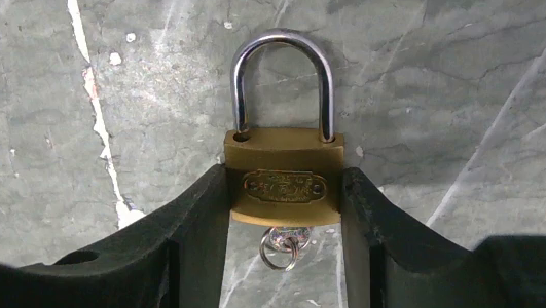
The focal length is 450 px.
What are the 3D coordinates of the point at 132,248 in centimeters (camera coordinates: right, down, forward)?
(-2.5, 1.7, 8.4)

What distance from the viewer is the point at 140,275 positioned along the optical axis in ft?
0.21

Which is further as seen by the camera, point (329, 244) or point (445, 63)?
point (329, 244)

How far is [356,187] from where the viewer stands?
0.384 ft

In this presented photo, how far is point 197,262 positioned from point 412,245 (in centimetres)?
4.5

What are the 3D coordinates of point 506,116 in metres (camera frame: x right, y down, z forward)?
(0.075, -0.012, 0.137)

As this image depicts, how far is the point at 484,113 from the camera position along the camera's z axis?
5.39 inches

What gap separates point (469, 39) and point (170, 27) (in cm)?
8.7

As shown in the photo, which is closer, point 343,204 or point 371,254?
point 371,254

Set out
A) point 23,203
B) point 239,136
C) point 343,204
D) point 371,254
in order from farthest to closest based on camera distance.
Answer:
point 23,203
point 239,136
point 343,204
point 371,254

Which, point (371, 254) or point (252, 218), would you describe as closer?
point (371, 254)

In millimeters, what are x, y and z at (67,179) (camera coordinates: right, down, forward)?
(-71, 8, 160)

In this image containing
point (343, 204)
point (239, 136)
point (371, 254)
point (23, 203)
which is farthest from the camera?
point (23, 203)

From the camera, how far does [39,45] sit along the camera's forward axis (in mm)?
134

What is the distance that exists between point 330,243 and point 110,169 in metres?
0.08

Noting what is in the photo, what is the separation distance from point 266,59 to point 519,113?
8.2 cm

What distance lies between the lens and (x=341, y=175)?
140 mm

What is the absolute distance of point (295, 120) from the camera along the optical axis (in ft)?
0.47

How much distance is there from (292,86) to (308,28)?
1.9 centimetres

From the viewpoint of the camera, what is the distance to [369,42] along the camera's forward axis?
12.7cm

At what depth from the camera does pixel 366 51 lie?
0.13 metres

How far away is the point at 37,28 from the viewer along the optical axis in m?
0.13

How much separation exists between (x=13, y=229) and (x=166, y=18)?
10.4 cm
